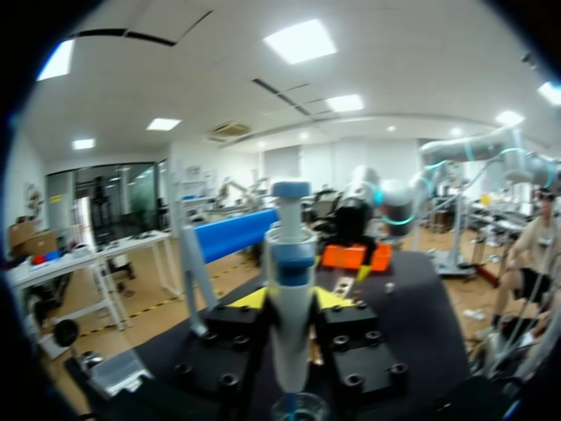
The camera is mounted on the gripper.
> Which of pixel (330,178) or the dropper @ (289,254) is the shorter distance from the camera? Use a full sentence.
Of the two, pixel (330,178) and the dropper @ (289,254), the one nearest the camera is the dropper @ (289,254).
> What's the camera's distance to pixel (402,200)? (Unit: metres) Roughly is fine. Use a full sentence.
Along the camera's viewing axis, pixel (402,200) is 0.4 meters out.
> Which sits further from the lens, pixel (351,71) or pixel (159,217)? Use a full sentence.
Given pixel (159,217) and pixel (351,71), the farther one from the lens is pixel (159,217).
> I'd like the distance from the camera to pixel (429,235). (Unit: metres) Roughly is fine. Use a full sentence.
The depth of pixel (429,235) is 3.4 meters.
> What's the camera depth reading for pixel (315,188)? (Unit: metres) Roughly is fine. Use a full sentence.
The depth of pixel (315,188) is 5.8 meters.
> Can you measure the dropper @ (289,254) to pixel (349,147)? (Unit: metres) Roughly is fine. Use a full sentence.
Between the dropper @ (289,254) and pixel (349,147), the distance is 5.7 meters.
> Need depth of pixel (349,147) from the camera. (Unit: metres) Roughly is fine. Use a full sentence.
In camera coordinates, pixel (349,147) has a depth of 5.1 meters.
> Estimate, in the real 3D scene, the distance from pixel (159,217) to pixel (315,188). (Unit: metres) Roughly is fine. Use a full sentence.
A straight line from pixel (159,217) to pixel (315,188) would be 5.1 meters long.
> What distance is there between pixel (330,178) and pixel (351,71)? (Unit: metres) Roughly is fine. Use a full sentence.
Pixel (330,178) and pixel (351,71) sit about 3.9 meters from each other.
